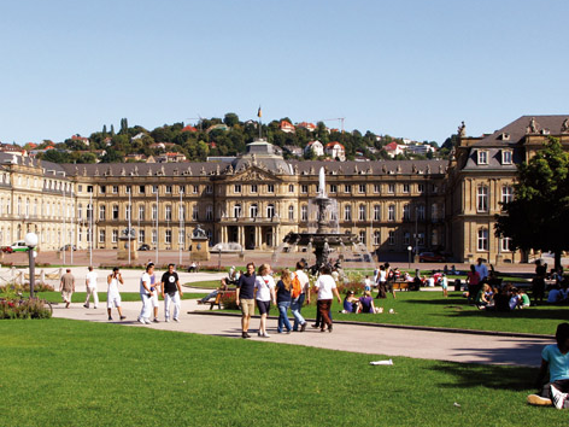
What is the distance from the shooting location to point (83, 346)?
18731 mm

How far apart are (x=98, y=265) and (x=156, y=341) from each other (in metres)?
52.3

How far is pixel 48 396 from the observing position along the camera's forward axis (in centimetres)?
1235

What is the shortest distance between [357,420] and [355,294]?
915 inches

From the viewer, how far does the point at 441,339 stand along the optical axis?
861 inches

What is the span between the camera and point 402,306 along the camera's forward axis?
109 feet

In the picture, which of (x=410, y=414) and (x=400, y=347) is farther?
(x=400, y=347)

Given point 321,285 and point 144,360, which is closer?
point 144,360

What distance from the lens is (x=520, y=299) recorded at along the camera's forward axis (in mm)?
31331

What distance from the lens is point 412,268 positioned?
80.2m

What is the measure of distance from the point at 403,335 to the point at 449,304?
1284 centimetres

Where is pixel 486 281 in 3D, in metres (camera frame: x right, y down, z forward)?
(7.80, 2.68, 36.64)

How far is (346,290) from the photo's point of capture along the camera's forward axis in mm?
35062

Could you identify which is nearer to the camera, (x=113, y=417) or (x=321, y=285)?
(x=113, y=417)

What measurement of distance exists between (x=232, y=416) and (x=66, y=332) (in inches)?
466

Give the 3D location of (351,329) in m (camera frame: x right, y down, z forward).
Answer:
(1.71, 3.08, 24.20)

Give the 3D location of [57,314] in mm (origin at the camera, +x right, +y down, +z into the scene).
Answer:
(-7457, 3311, 28861)

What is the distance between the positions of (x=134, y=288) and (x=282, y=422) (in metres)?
35.1

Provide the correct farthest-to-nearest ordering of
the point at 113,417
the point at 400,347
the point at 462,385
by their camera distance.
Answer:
the point at 400,347
the point at 462,385
the point at 113,417

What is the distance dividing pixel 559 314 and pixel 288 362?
16326 mm

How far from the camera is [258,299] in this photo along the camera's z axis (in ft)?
71.3

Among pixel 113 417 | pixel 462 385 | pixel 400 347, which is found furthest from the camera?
pixel 400 347

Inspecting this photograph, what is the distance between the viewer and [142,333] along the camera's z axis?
2202 centimetres
